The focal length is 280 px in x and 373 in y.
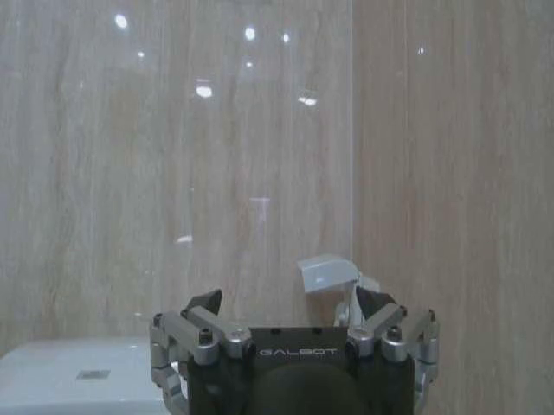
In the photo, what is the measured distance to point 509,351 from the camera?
0.249 metres

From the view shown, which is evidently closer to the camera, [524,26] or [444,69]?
[524,26]

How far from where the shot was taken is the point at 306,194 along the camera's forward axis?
0.656 metres

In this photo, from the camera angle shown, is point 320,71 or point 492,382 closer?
point 492,382

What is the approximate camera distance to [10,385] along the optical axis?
0.370 m

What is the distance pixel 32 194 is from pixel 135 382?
0.473 metres

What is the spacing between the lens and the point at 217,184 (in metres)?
0.641

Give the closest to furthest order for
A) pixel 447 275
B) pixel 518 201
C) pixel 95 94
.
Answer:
pixel 518 201
pixel 447 275
pixel 95 94

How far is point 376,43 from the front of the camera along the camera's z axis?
0.552 meters

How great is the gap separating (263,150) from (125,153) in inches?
12.32

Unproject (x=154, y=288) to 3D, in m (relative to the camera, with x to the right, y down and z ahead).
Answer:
(-0.277, 0.121, 0.615)

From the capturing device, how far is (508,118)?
0.257m

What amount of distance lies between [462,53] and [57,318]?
0.800m

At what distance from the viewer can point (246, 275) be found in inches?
24.95

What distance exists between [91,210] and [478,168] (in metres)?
0.704

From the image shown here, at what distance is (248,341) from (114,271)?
1.981ft

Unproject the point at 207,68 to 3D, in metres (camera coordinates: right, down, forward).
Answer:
(-0.172, -0.260, 0.658)

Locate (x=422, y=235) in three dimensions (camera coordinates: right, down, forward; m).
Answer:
(0.197, 0.021, 0.385)

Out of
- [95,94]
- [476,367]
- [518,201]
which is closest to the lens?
[518,201]

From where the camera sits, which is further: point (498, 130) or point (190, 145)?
point (190, 145)

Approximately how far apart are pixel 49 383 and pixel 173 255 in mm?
283

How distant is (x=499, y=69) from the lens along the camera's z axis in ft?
0.877

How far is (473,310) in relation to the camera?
0.292 meters
